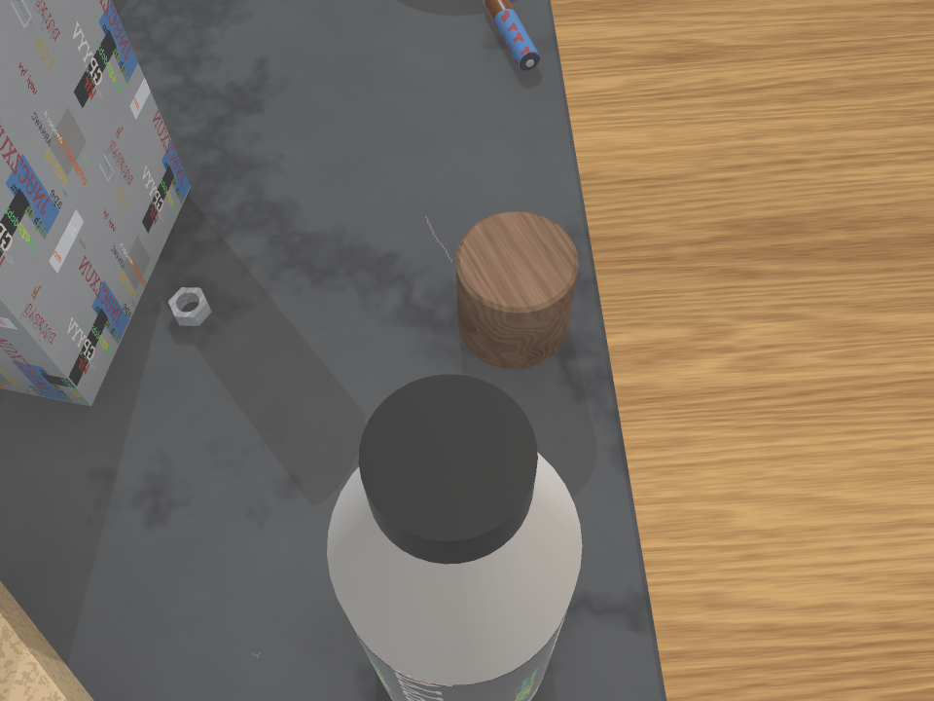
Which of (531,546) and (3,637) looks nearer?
(531,546)

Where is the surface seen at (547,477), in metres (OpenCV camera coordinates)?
(0.016, 0.026, 0.189)

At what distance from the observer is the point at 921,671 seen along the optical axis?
41.42 inches

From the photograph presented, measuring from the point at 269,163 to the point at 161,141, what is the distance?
0.165 feet

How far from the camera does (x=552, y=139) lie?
389 millimetres

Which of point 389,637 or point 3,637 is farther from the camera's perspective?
point 3,637

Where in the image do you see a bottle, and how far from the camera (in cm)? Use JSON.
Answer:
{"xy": [454, 545], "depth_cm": 14.9}

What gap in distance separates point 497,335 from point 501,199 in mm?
81

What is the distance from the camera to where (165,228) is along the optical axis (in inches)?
14.27

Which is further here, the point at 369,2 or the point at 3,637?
the point at 369,2

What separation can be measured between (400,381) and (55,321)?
11.6 cm

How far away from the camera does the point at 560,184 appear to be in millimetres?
377

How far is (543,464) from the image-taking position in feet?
0.638

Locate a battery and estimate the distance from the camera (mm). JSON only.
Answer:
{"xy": [513, 33], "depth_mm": 406}

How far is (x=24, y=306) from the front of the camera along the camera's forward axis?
0.279 meters

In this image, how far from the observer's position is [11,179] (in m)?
0.262

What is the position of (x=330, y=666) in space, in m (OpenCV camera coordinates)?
(-0.042, 0.098, 0.287)

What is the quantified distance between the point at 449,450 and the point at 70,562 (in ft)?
0.666

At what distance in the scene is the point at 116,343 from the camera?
34.0 centimetres
